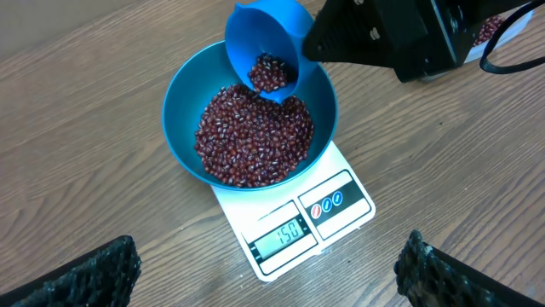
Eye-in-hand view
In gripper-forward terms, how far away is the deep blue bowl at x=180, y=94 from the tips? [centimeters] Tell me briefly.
About 21.3 centimetres.

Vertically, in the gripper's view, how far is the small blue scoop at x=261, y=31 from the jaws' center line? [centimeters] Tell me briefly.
Nudge it 6.2 centimetres up.

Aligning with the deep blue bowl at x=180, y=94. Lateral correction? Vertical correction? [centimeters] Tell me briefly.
Go 9.6 centimetres to the left and 0.2 centimetres up.

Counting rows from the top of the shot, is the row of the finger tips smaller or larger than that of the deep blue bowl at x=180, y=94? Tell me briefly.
The row number is larger for the finger tips.

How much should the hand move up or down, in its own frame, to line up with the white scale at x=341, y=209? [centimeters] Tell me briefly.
The gripper should go 12.1 centimetres down.

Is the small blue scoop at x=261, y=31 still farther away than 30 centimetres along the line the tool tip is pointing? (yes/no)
no

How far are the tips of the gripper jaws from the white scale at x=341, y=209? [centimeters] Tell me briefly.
Estimated at 23.2 centimetres.

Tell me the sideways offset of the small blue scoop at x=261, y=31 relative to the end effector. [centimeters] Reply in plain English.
Roughly 1.1 centimetres to the left for the small blue scoop at x=261, y=31.

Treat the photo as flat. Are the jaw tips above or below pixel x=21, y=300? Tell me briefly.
The jaw tips appear above pixel x=21, y=300 in the photo.

